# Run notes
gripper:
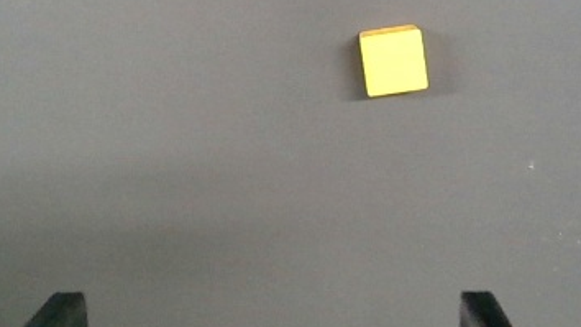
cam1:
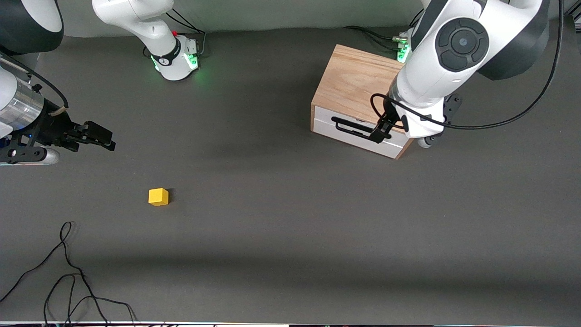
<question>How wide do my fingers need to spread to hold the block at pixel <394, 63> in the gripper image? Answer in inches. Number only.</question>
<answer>2.2</answer>
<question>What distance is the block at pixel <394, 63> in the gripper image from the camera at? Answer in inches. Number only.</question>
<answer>20.6</answer>
